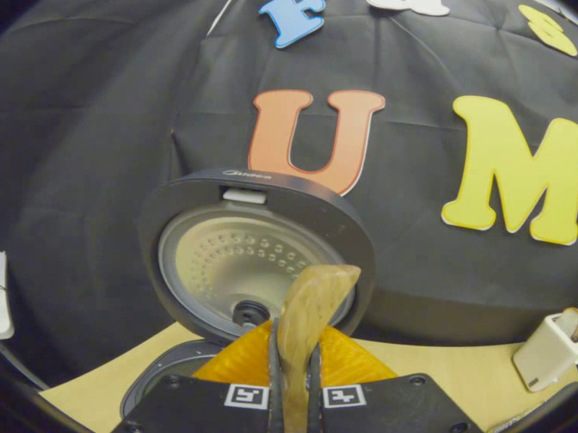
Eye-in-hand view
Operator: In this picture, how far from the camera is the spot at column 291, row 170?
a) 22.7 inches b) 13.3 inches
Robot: a)
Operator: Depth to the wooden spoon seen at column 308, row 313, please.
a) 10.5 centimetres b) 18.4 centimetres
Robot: a)
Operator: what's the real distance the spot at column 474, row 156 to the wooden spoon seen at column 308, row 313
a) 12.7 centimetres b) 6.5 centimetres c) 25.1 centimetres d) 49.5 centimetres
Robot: d)
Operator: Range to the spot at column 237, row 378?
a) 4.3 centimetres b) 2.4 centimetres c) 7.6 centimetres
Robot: c)
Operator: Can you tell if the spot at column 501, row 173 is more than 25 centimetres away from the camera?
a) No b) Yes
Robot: b)
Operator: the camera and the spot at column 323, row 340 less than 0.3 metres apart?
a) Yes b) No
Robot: a)
